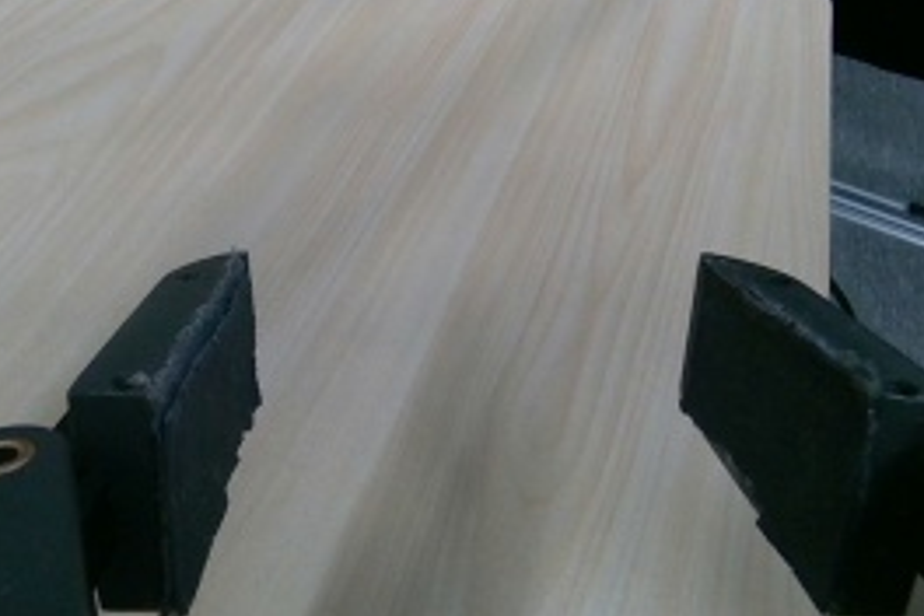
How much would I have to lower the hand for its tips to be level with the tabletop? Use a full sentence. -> The fingertips are 77 mm off the tabletop.
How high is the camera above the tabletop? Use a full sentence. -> The lens's height over the tabletop is 168 mm.
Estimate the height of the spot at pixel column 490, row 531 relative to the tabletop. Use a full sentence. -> The spot at pixel column 490, row 531 is 0 mm above the tabletop.
